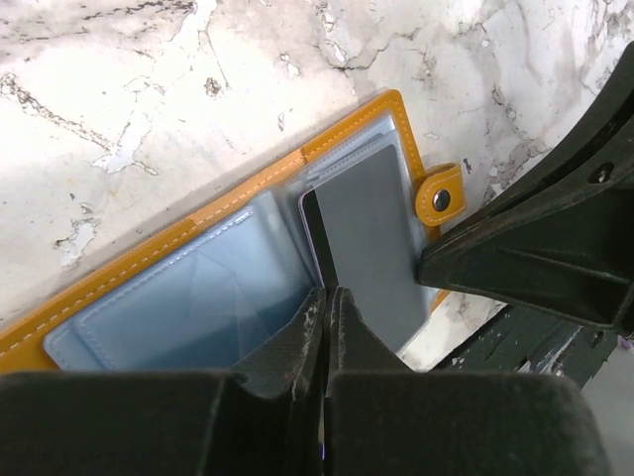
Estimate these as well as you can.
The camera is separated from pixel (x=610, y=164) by 0.137m.
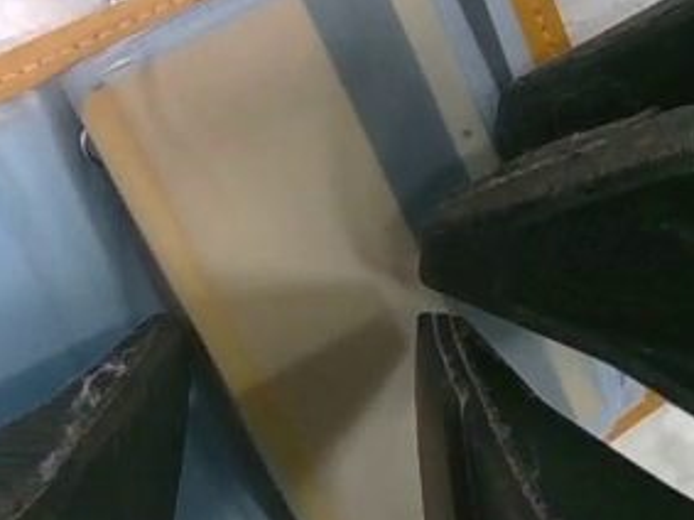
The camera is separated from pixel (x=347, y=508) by 0.161m.
